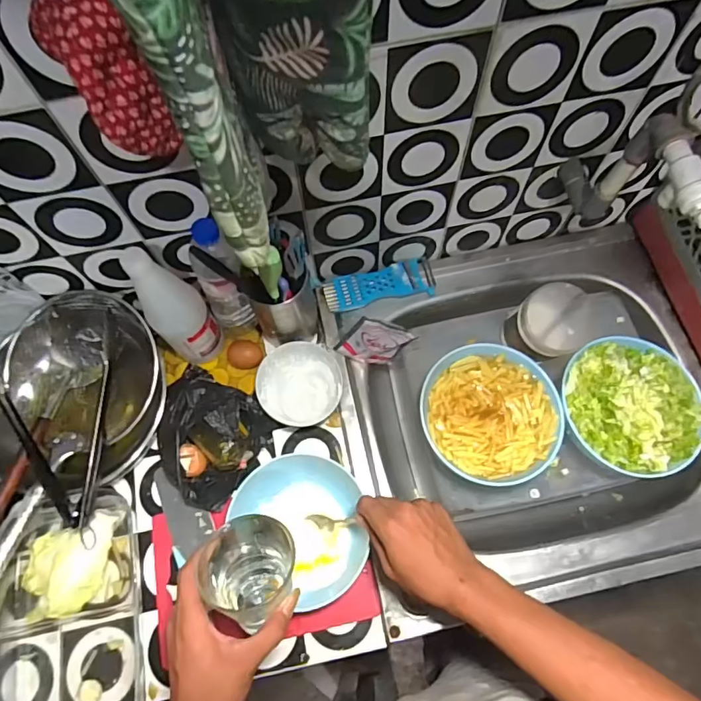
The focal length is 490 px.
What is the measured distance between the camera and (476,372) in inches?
25.01

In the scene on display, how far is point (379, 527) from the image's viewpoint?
1.617 ft

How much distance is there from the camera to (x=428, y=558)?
477mm

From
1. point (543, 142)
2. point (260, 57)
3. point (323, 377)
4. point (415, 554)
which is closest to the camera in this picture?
point (260, 57)

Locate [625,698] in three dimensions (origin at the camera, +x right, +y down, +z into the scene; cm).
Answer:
(21.1, 26.6, 37.2)

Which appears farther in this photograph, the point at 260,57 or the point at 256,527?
the point at 256,527

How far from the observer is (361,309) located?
75.2 centimetres

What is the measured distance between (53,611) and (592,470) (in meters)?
0.706

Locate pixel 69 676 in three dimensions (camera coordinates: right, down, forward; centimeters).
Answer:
(-34.3, 39.8, 59.4)

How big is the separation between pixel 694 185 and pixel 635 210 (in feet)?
1.147

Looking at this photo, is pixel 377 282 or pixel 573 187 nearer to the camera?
pixel 573 187

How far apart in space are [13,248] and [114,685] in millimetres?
535

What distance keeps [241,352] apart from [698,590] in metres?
1.417

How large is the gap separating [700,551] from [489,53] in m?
0.657

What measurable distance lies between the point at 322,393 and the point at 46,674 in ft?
1.593

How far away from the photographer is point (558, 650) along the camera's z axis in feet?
1.338

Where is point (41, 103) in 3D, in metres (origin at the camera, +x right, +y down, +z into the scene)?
(-0.261, -0.209, 0.411)

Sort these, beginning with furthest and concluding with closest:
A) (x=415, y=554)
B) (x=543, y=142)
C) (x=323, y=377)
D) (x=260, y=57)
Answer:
(x=323, y=377) → (x=543, y=142) → (x=415, y=554) → (x=260, y=57)

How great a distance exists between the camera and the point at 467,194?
0.652m

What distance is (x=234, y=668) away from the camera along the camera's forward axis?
1.398ft

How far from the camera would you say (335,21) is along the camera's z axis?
0.252m

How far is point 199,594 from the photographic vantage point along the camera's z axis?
45.5 cm

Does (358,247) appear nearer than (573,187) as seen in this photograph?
No
